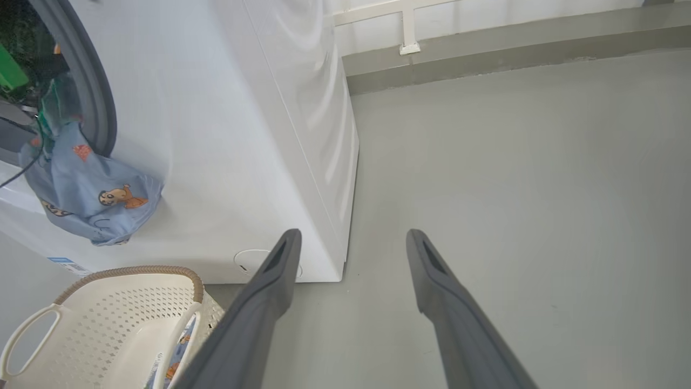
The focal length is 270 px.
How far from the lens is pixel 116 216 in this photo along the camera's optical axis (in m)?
0.298

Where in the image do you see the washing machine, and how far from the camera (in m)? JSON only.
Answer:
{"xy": [232, 135], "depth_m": 0.235}

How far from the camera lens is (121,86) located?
230 millimetres

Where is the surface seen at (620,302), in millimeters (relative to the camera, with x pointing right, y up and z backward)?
(367, -145, -334)

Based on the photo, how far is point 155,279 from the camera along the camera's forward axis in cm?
41.0

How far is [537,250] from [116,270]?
2.200 ft

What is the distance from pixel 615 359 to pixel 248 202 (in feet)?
1.545

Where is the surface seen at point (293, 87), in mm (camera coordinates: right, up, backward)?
(-56, 118, -296)

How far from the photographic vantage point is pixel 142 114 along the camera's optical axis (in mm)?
247

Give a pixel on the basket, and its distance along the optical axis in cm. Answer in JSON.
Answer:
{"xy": [108, 324], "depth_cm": 44.0}

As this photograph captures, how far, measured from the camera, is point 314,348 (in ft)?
1.285

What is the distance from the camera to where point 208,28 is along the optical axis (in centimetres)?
17.4

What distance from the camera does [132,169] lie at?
29.8 cm

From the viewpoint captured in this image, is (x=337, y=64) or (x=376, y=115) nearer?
(x=337, y=64)

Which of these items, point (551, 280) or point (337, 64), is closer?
point (551, 280)

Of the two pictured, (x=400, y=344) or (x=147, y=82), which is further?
(x=400, y=344)

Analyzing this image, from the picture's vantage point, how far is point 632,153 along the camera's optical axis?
494 millimetres

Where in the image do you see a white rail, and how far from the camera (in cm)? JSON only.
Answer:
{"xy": [410, 32], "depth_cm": 86.4}

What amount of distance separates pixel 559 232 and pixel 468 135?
0.995 ft

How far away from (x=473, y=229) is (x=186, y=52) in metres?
0.469
